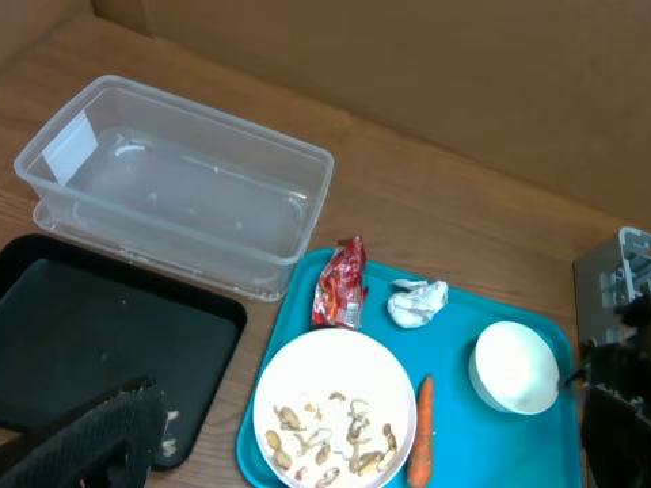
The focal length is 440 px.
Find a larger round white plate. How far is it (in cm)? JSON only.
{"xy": [334, 359], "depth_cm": 53.2}
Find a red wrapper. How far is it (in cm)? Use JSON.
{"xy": [339, 296], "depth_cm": 56.4}
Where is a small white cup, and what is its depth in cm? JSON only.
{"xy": [511, 365], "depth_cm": 56.9}
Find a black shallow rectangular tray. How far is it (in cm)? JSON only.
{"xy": [68, 323], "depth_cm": 47.6}
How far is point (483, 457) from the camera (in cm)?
53.0
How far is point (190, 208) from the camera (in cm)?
59.2
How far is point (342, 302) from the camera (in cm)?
56.1
